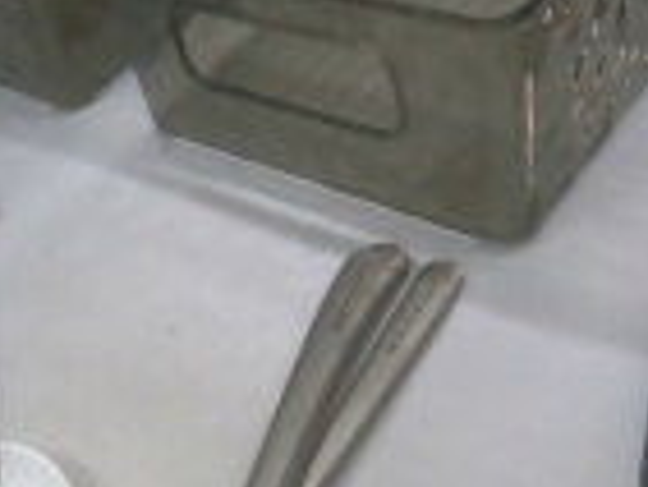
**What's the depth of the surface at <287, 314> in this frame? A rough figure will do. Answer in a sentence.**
From where the picture was taken, the surface at <287, 314> is about 29 centimeters away.

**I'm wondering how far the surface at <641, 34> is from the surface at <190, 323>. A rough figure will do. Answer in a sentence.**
The surface at <190, 323> and the surface at <641, 34> are 16 centimeters apart.

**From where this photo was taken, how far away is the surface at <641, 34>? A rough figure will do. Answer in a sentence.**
The photo places the surface at <641, 34> at a depth of 31 centimeters.

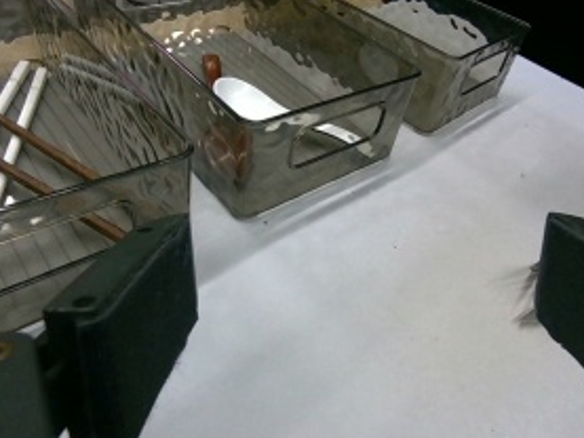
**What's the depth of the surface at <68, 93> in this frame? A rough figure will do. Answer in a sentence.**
From where the picture was taken, the surface at <68, 93> is about 36 centimeters away.

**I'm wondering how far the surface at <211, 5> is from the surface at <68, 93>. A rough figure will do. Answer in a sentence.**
The surface at <68, 93> and the surface at <211, 5> are 19 centimeters apart.

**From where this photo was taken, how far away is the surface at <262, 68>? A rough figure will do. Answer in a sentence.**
The photo places the surface at <262, 68> at a depth of 44 centimeters.

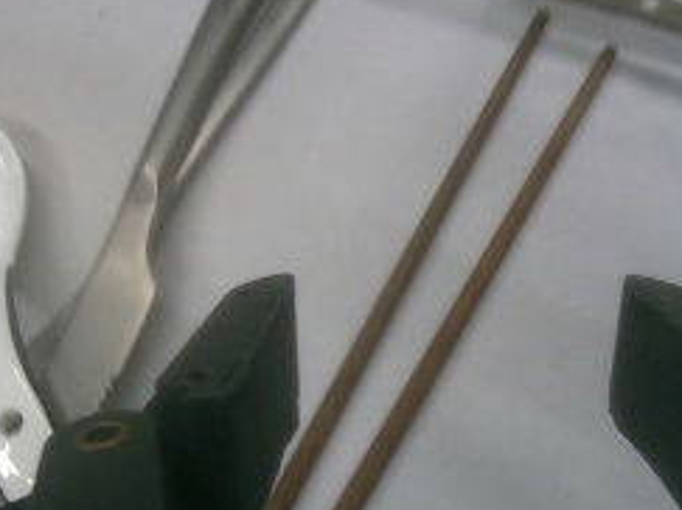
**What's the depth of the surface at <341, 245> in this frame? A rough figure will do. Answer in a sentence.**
From where the picture was taken, the surface at <341, 245> is about 18 centimeters away.

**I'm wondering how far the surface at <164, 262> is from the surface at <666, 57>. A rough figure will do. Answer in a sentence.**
The surface at <666, 57> and the surface at <164, 262> are 17 centimeters apart.

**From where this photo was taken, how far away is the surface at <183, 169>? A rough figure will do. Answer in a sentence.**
The photo places the surface at <183, 169> at a depth of 19 centimeters.

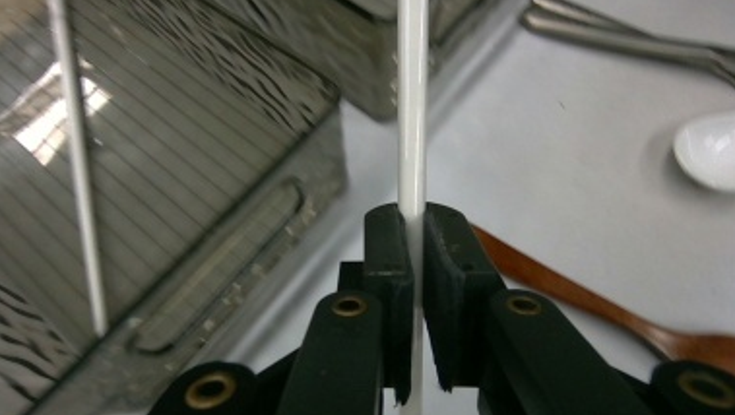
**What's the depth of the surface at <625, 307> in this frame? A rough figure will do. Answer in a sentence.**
From where the picture was taken, the surface at <625, 307> is about 20 centimeters away.

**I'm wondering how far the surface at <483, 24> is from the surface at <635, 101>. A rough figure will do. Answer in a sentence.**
The surface at <635, 101> and the surface at <483, 24> are 10 centimeters apart.

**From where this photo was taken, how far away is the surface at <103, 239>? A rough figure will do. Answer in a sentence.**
The photo places the surface at <103, 239> at a depth of 22 centimeters.

